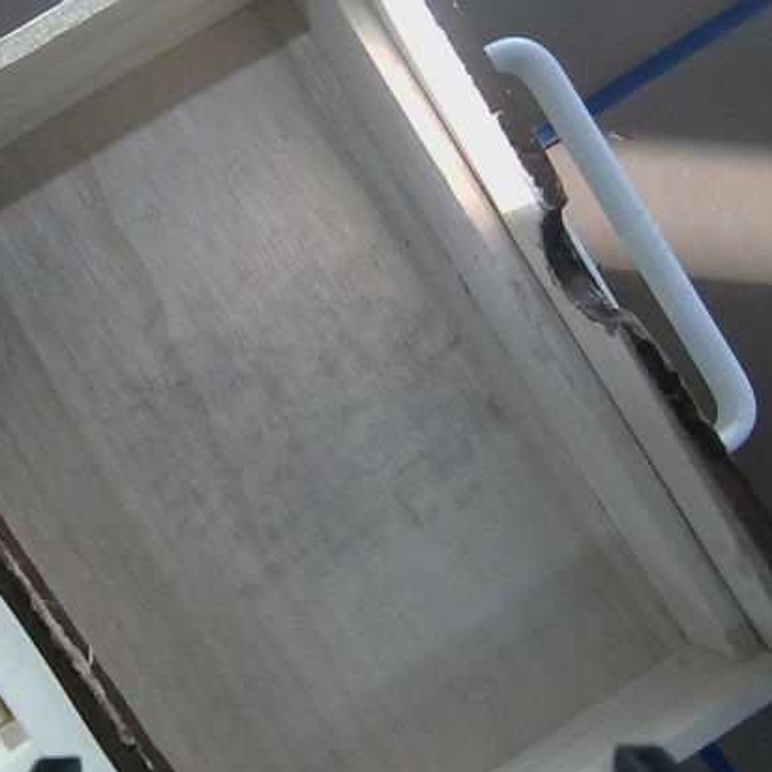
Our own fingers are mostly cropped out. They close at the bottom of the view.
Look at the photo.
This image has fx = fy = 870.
1. How far across, left or right, is the white bar handle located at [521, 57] from the jaws? Measure in m. Use signs: + is right.
0.07
2. The white bar handle is how far from the camera? Measure in m.
0.29
3. What vertical offset, in the gripper frame, lies between the white bar handle and the gripper's approach axis? Measure in m. Use signs: + is up.
0.18
